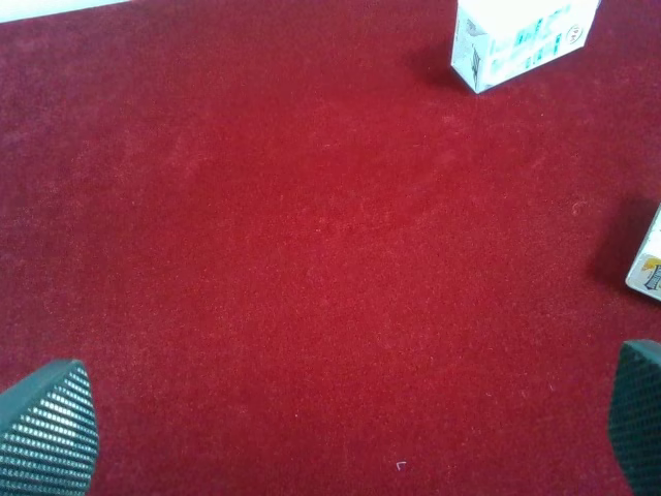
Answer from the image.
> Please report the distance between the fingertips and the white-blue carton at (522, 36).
approx 0.434 metres
